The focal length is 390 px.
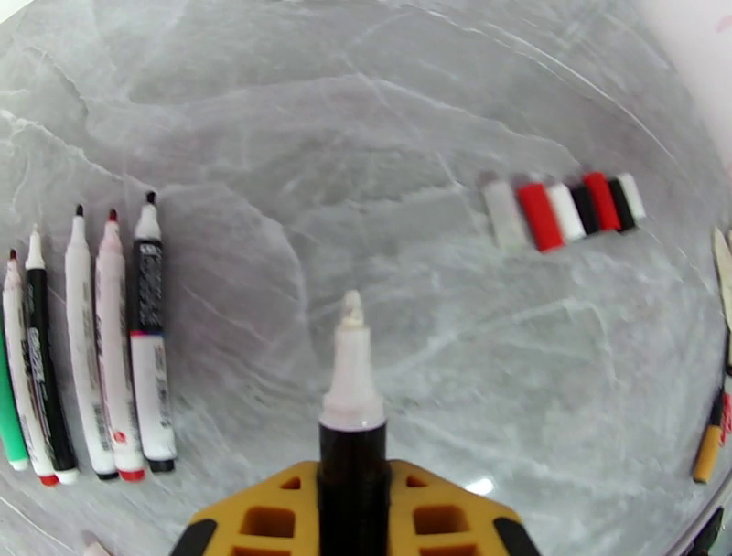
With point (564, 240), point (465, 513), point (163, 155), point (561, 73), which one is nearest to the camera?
point (465, 513)

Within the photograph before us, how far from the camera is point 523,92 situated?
217mm

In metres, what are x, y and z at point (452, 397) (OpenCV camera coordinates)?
(0.047, 0.054, 0.182)

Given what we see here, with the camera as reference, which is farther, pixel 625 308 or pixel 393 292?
pixel 625 308

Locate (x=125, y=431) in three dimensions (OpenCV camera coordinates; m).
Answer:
(-0.105, 0.064, 0.140)

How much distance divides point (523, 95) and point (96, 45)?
0.301m

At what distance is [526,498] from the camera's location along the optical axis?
18.2cm

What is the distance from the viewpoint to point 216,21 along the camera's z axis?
0.615 feet

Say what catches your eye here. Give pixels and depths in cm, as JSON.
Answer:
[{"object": "pen", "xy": [351, 402], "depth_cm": 7.2}]

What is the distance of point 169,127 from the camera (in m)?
0.175

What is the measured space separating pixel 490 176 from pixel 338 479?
0.603ft

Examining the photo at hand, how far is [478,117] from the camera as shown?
206mm

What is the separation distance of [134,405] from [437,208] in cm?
17.8

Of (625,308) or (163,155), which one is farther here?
(625,308)

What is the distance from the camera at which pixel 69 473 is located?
0.435 feet

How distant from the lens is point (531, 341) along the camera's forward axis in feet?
0.635

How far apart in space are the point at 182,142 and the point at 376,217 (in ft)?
0.362

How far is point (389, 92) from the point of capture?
7.80 inches
